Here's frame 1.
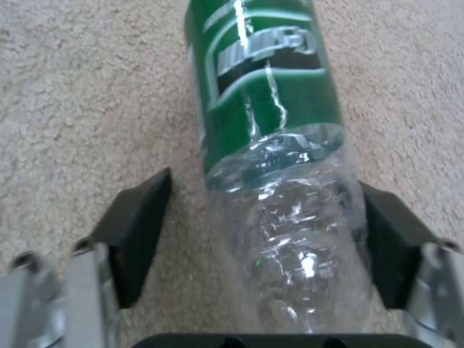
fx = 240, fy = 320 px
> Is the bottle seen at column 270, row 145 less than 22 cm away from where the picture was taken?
Yes
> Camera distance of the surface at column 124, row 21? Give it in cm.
14.8 cm
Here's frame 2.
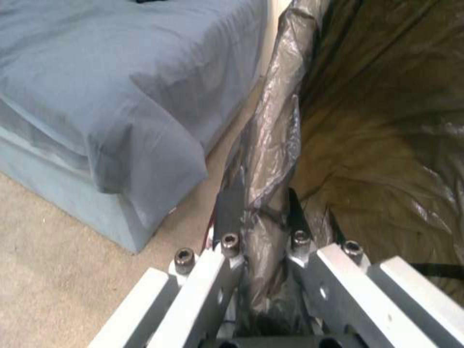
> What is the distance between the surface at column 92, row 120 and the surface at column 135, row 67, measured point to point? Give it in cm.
9.5 cm
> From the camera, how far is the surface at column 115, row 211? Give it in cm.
45.0 cm
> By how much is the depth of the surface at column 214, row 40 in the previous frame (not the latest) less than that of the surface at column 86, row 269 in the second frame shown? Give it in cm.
39.7 cm
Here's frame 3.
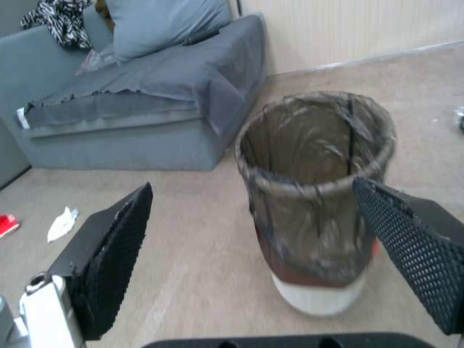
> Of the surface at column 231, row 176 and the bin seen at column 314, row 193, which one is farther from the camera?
The surface at column 231, row 176
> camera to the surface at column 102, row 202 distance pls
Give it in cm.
94.8 cm
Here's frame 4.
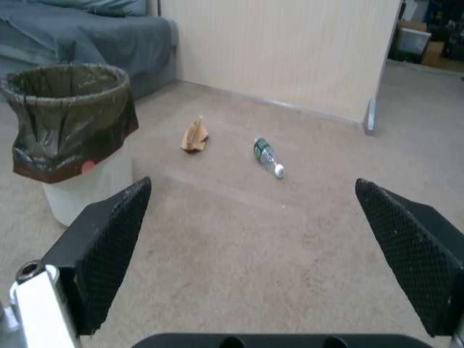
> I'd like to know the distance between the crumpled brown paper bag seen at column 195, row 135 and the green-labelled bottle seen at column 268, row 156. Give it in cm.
30.6 cm
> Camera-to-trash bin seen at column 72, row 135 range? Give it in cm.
46.0 cm
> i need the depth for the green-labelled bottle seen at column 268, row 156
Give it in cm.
84.2 cm
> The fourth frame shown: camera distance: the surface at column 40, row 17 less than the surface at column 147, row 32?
Yes
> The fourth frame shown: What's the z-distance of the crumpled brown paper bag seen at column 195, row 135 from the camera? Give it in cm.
95.3 cm
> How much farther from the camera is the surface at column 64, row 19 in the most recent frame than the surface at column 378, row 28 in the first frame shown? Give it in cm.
80.1 cm
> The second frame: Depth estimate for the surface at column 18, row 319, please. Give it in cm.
43.2 cm
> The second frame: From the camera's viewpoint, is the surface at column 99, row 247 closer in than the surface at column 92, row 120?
No
